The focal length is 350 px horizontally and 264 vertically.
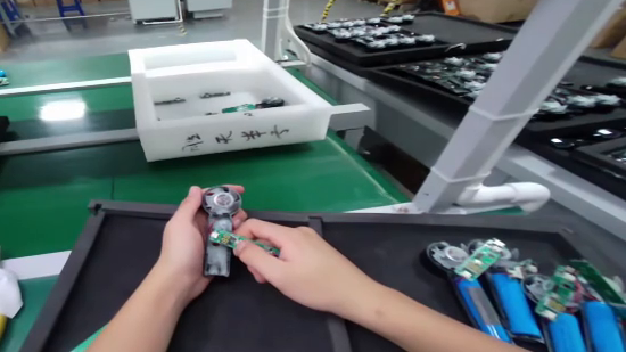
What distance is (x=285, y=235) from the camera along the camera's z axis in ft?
1.120

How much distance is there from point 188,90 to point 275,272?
58.3 cm

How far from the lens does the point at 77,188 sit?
50.3 centimetres

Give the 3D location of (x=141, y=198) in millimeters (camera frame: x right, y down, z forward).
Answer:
(-263, 49, 511)

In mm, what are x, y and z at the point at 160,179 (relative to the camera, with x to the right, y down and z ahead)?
(-253, 11, 558)

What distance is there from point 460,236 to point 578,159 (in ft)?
1.018

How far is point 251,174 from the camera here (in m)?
0.609

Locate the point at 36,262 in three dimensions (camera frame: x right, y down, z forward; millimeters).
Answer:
(-335, 148, 375)

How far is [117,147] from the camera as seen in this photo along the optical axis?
2.039 ft

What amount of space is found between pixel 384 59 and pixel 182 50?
20.87 inches

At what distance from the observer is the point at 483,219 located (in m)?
0.502

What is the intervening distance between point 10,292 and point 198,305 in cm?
21.1

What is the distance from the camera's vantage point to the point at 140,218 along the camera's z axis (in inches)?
16.40

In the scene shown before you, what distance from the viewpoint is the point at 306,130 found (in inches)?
25.05

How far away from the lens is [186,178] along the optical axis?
580mm

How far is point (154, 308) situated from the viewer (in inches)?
11.58
